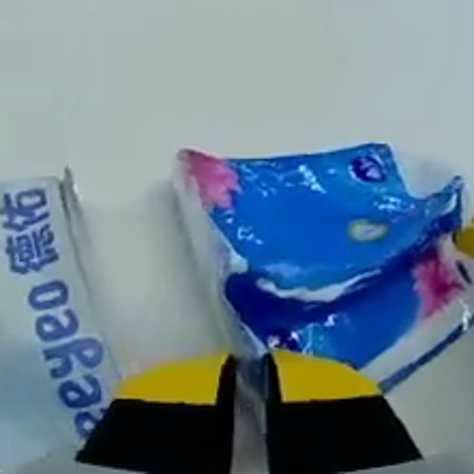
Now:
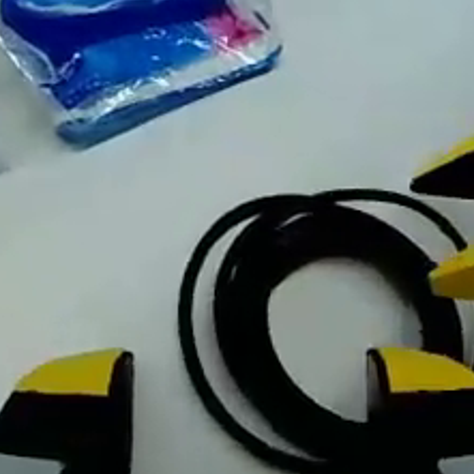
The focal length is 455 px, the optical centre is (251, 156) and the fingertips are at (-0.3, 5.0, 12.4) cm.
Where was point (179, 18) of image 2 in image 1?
[393, 272]
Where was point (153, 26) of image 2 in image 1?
[371, 287]
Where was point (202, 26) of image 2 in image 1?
[412, 282]
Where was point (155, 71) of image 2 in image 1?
[371, 354]
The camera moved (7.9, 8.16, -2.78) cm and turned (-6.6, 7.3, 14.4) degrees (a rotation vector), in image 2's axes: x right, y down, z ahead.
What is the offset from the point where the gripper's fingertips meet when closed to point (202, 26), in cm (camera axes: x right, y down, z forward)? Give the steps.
Match in image 1: (412, 282)
Lens distortion: large, but it mostly cancels out here
With the camera's turn undone = (412, 282) rotated by (6.6, -7.3, -14.4) degrees = (365, 190)
Shift in y = 190 - 26 = 164 px
Pixels from centre = 190 - 156 = 34 px
Depth = (focal length * move down - pixels from centre * move ahead) / shift = (455 * 8.16 - 34 * (-2.78)) / 164 = (3712.8 - (-94.52)) / 164 = 3807.32 / 164 = 23.2 cm
Right of the camera: about -2.6 cm
Down from the camera: about -6.8 cm
From the fingertips = (right, down, depth) - fingertips = (-2.6, -6.8, 23.2) - (-0.3, 5.0, 12.4) = (-2.3, -11.8, 10.8) cm
Is that point where the fingertips would close? no
